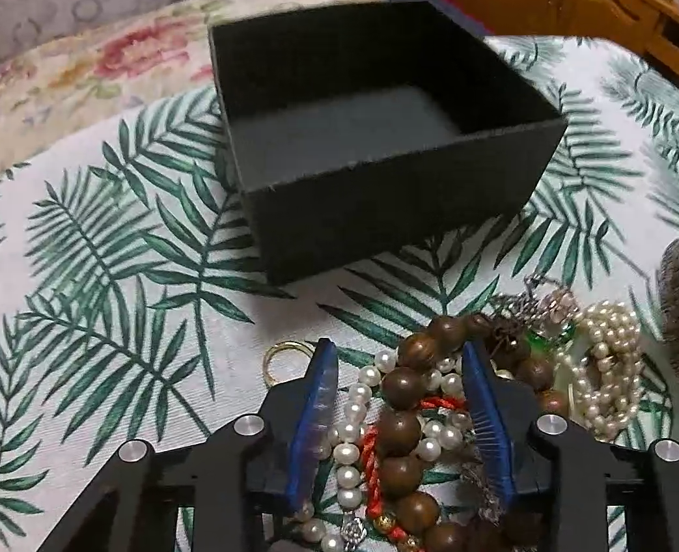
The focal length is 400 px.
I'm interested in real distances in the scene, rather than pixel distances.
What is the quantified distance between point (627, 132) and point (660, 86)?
0.146 m

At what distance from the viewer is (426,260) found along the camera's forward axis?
0.165m

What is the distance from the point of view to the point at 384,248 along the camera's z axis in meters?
0.162

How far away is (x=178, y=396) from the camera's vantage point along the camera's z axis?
136 mm

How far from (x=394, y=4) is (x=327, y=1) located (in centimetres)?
98.6

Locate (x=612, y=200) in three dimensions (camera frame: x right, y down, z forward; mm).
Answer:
(152, -41, 184)

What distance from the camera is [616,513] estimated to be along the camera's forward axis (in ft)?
0.344

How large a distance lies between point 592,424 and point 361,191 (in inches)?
4.56

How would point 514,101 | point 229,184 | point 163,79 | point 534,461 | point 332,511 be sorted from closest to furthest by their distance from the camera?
point 534,461
point 332,511
point 514,101
point 229,184
point 163,79

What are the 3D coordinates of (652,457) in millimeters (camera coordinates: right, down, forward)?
(60, 38, 56)

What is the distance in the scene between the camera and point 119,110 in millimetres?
676

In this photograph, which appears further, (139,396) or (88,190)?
(88,190)

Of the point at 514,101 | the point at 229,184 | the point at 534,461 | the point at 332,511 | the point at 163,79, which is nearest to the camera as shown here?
the point at 534,461

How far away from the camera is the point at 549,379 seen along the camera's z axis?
118mm

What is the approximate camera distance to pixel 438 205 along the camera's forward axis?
0.490 feet

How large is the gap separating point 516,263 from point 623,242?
0.229ft

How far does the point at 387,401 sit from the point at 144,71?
93.9 centimetres

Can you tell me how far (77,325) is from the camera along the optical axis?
149 mm

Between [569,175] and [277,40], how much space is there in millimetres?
178

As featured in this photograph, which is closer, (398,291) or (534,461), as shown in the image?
(534,461)

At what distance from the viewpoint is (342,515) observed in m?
0.115

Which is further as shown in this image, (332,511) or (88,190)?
(88,190)

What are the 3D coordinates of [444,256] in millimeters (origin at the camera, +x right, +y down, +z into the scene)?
(45, -8, 166)
